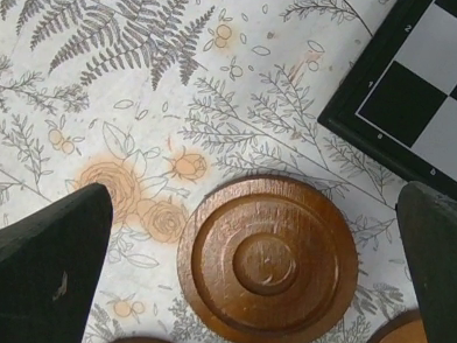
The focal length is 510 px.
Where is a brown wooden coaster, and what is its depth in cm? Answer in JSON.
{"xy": [267, 258], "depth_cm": 30.8}
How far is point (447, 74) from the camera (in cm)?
27.1
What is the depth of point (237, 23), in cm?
29.8
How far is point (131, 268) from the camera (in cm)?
32.5
